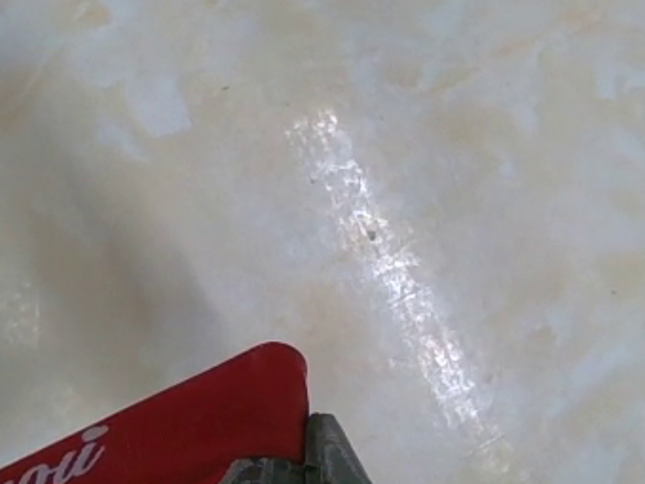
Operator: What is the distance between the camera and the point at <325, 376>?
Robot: 209mm, roughly.
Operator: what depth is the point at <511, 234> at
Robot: I'd say 214mm.
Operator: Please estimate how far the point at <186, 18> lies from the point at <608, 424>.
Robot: That's roughly 153mm.
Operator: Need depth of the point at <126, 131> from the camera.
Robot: The point at <126, 131> sits about 197mm away.
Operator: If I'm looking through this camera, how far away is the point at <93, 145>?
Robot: It's about 195mm away.
